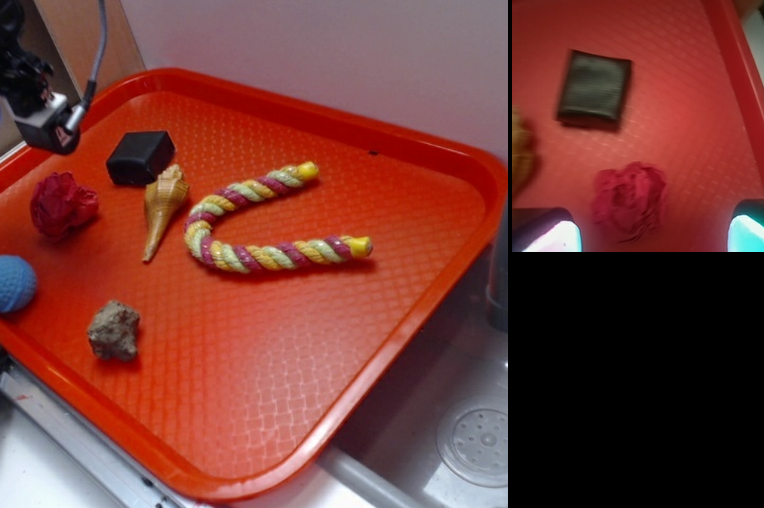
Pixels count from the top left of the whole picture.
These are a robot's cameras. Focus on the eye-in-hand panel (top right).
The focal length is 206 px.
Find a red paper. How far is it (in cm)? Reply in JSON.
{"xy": [629, 200], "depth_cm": 10.9}
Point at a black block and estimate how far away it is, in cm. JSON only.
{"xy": [594, 87], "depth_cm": 13.0}
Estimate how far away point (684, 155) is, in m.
0.155
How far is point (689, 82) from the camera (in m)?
0.163
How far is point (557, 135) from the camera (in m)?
0.143
